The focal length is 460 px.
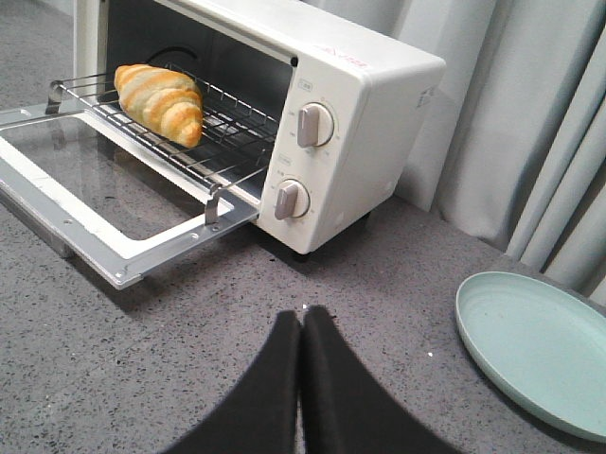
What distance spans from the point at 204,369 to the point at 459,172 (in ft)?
1.49

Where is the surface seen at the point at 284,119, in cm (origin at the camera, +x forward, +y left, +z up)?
(40.9, 2.0, 8.6)

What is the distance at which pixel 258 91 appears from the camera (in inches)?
26.22

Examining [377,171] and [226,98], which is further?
[226,98]

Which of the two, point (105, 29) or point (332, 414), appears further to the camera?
point (105, 29)

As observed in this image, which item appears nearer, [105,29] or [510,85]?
[105,29]

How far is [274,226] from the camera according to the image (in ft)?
1.49

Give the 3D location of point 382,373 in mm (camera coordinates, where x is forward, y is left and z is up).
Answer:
(388, -63, -130)

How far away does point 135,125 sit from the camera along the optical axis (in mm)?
548

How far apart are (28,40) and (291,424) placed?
3.084 feet

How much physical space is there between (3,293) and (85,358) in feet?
0.29

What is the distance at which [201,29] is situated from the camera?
2.092 feet

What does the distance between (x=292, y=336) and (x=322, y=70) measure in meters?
0.31

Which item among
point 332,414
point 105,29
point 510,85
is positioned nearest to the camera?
point 332,414

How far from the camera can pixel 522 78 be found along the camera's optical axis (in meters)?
0.57

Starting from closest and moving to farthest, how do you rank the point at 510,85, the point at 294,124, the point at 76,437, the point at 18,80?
the point at 76,437 < the point at 294,124 < the point at 510,85 < the point at 18,80

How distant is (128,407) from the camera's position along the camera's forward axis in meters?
0.31

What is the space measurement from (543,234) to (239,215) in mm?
387

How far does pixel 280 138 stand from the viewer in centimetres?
41.8

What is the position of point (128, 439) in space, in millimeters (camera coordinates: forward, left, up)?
(288, 110, -137)

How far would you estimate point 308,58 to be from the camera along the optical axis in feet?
1.25

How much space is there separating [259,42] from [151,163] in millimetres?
184

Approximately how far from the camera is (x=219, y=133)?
2.002ft
